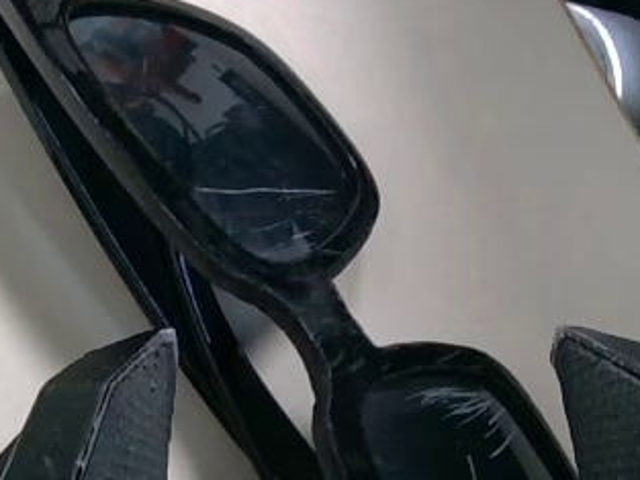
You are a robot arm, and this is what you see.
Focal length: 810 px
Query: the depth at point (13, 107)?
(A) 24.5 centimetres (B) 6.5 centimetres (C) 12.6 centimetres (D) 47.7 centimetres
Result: C
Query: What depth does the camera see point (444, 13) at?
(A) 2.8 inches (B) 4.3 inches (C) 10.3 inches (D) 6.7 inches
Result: D
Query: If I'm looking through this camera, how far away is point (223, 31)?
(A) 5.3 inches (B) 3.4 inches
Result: A
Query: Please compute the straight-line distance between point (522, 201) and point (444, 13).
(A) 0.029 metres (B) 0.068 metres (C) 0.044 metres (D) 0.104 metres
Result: C
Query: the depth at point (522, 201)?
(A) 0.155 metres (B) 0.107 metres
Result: A
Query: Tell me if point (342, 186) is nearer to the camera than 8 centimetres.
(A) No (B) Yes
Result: A
